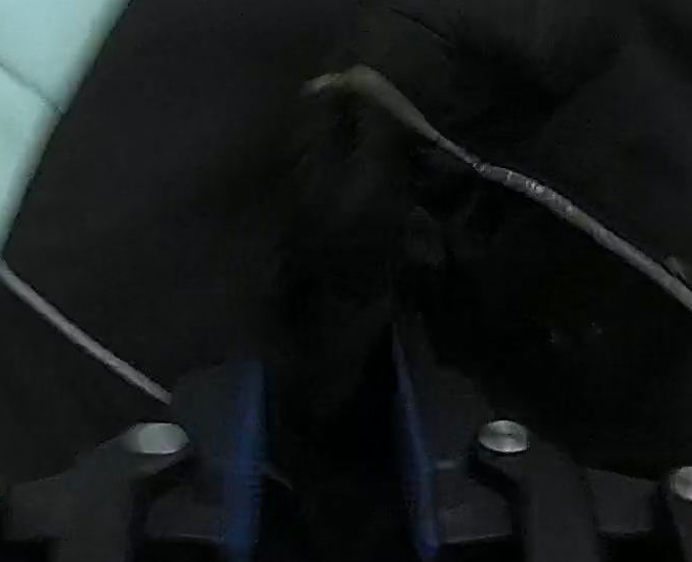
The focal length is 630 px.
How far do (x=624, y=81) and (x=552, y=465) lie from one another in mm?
123

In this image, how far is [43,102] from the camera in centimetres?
19.5

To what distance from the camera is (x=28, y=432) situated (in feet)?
0.473

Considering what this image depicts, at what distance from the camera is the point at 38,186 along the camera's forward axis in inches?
6.01

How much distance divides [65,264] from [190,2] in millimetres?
77

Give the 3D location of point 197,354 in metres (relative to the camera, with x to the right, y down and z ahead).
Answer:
(-0.034, 0.018, 0.144)

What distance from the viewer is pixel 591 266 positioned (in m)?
0.134

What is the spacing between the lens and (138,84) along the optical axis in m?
0.152

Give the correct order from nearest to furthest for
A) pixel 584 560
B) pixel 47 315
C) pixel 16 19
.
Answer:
pixel 584 560 → pixel 47 315 → pixel 16 19

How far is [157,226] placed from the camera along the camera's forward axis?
0.483 ft

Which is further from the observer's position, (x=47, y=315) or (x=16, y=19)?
(x=16, y=19)

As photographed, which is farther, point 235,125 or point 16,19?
point 16,19

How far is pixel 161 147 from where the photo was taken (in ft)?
0.489

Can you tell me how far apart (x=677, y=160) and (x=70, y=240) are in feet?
0.536

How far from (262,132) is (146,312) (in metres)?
0.052

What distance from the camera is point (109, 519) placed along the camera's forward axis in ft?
0.214

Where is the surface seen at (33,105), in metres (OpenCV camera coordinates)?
(-0.110, -0.058, 0.195)

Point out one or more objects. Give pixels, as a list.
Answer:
- pale drawstring (582, 222)
